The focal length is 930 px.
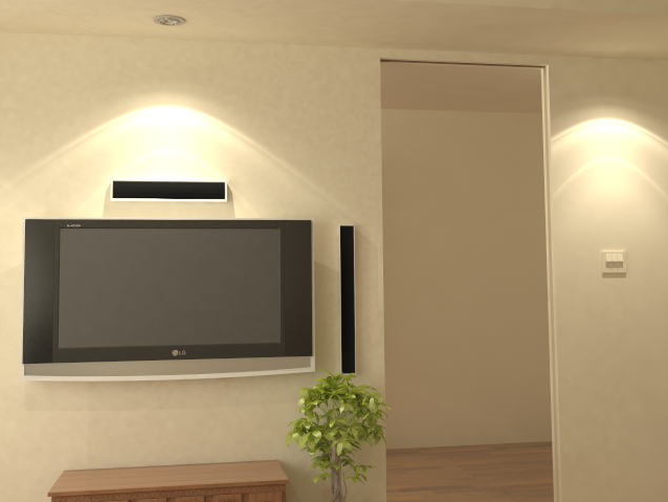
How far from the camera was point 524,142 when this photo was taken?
8.39 meters

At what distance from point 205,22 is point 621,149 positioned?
235 centimetres

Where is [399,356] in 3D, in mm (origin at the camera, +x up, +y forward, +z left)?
(-919, 8100, -572)

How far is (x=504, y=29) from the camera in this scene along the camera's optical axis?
4528mm

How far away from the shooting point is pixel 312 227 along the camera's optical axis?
4.66m

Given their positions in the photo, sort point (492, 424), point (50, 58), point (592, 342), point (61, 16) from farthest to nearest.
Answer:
1. point (492, 424)
2. point (592, 342)
3. point (50, 58)
4. point (61, 16)

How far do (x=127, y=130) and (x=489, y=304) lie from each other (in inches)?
176

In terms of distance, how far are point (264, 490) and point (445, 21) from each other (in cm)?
232

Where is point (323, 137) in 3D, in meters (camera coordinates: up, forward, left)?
(0.59, 4.80, 0.06)

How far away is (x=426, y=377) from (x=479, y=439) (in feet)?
2.36

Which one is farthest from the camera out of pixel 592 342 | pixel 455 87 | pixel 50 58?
pixel 455 87

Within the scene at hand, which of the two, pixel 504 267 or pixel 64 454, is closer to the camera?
pixel 64 454

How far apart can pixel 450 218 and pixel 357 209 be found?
3.56 meters

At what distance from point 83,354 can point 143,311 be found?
337 millimetres

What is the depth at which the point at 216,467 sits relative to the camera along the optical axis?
448cm

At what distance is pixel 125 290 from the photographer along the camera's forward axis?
14.8 ft

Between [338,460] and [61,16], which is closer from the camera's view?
[61,16]

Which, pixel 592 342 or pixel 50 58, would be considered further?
pixel 592 342

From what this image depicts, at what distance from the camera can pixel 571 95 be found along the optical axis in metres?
5.03

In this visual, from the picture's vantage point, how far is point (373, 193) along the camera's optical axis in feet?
15.8

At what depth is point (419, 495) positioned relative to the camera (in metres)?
6.13

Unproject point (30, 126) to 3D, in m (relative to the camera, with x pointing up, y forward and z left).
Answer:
(0.61, 4.58, 1.47)

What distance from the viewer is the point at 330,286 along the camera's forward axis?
4763mm
